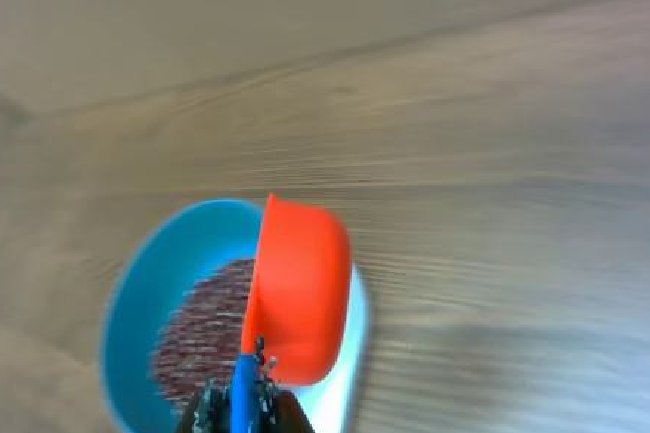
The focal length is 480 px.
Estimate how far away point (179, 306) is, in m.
0.397
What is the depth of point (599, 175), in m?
0.306
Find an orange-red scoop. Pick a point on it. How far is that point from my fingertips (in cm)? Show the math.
Where the fingertips would meet: at (259, 415), depth ≈ 9.5 cm
Orange-red scoop: at (296, 314), depth ≈ 13.7 cm
Ahead = object depth − fingertip depth = 13.7 − 9.5 = 4.2 cm
Right of the fingertips ≈ 1.0 cm
Down from the fingertips ≈ -1.3 cm
Straight-line distance = √(ahead² + right² + down²) = √(4.2² + 1.0² + (-1.3)²) = 4.5 cm
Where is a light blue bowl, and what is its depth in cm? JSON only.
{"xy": [207, 235], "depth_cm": 37.6}
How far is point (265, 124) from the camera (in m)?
0.518
